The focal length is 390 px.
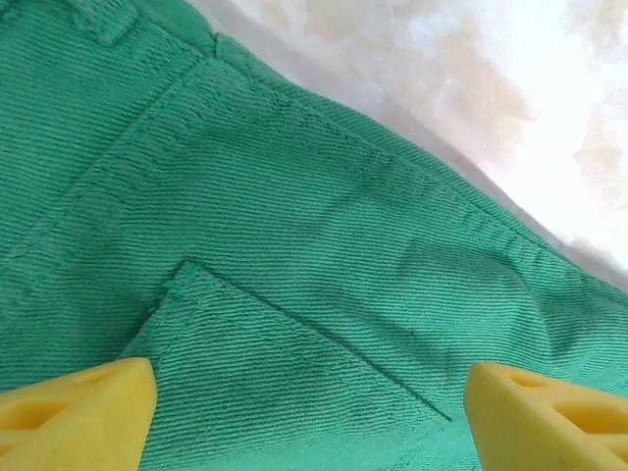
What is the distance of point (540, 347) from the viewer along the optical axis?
0.148 m

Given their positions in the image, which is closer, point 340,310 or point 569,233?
point 340,310

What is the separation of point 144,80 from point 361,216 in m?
0.078

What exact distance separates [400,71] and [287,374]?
117mm

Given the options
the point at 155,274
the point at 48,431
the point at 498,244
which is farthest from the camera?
the point at 498,244

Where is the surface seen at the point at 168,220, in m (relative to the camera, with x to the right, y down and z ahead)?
(-0.040, -0.005, 0.111)

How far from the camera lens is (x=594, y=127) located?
17.5cm

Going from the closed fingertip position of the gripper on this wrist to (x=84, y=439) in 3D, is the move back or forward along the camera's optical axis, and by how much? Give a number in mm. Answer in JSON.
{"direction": "back", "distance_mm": 27}

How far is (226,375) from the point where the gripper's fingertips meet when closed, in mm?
28

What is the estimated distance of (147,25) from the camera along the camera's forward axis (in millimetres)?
107

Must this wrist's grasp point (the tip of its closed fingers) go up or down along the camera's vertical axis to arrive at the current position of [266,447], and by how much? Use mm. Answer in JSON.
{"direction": "down", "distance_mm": 26}

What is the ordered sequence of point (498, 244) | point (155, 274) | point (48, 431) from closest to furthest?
point (48, 431) → point (155, 274) → point (498, 244)

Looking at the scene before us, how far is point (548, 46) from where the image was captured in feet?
0.533

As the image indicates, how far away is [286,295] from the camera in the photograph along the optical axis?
0.387ft

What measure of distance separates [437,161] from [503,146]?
0.044 meters

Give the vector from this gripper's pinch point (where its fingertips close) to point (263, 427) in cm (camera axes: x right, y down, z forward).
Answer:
(-1.3, 1.9, 1.5)

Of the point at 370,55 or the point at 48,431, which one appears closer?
the point at 48,431

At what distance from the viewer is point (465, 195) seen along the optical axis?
143 millimetres

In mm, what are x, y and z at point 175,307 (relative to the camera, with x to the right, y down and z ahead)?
(-37, 19, 107)

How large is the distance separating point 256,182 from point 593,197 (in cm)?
16.3

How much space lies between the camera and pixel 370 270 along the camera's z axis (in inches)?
5.14

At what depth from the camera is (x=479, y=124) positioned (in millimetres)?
159

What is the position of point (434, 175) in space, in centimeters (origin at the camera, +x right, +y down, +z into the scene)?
(4.6, -2.3, 14.0)

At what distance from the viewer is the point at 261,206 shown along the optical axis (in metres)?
0.120

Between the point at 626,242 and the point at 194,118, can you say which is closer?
the point at 194,118

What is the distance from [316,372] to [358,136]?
78mm

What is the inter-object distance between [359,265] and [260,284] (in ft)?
0.114
